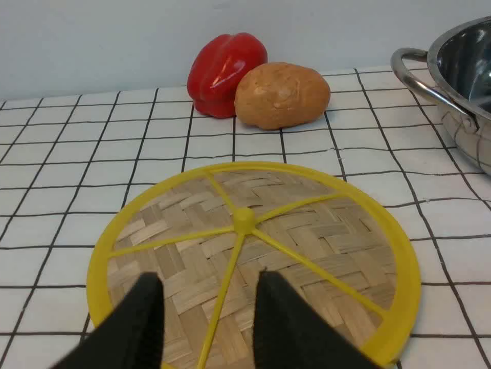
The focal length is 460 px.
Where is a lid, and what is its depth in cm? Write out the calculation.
Pixel: (304, 230)
Opposite edges: (89, 264), (418, 264)
Span in pixels = 418 - 89 = 329 px
Physical span: about 21.5 cm
Depth = focal length * physical span / span in pixels = 460 * 21.5 / 329 = 30.1 cm
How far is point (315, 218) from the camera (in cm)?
31.5
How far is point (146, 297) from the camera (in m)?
0.10
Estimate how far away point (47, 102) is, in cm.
55.5
